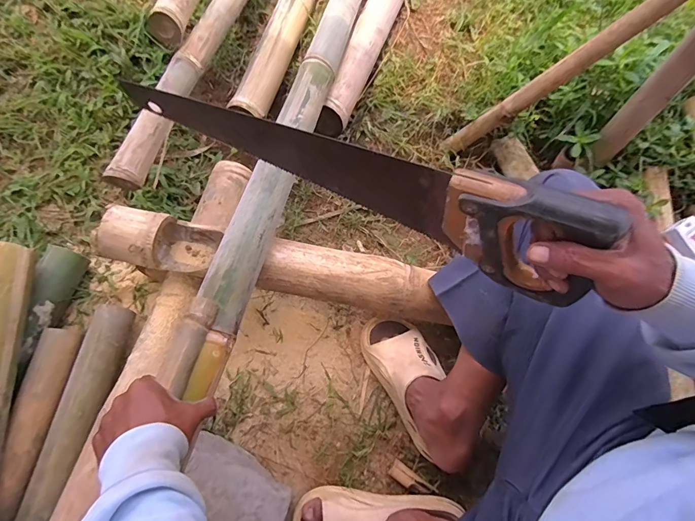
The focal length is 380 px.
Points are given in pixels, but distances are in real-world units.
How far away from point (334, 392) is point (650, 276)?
520 mm

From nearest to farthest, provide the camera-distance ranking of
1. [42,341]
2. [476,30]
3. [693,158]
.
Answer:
[42,341] → [693,158] → [476,30]

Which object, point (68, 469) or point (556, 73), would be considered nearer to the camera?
point (68, 469)

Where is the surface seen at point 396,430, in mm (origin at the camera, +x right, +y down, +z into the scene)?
(85, 296, 663)

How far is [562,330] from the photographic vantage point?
461mm

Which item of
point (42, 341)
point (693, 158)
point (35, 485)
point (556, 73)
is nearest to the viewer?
point (35, 485)

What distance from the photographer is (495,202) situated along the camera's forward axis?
290 mm

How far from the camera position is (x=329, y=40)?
758mm

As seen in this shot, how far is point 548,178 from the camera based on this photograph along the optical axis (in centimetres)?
49.0

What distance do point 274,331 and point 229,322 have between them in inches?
8.44

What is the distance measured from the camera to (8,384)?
54.1 cm

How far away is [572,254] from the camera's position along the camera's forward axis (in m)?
0.275

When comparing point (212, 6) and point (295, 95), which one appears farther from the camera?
point (212, 6)

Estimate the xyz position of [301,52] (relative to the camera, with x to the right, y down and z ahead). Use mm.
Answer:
(-117, -528, 968)

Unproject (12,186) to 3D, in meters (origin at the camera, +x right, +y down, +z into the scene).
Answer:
(-0.670, -0.149, 0.763)

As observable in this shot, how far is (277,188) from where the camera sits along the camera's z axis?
1.921ft

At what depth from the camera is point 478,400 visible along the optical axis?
0.539m

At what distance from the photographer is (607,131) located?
0.745 m

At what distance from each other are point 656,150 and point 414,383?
67.5cm

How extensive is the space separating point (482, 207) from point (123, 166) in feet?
2.029

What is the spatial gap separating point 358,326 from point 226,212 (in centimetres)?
33.4

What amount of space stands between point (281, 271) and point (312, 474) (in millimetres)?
335

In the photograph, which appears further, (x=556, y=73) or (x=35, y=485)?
(x=556, y=73)
